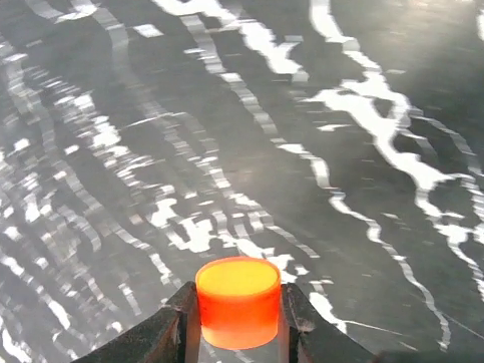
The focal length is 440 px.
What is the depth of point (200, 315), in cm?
14.4
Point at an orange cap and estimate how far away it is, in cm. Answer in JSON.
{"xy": [236, 297], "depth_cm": 13.8}
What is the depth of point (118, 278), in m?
0.321
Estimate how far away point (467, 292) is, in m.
0.206
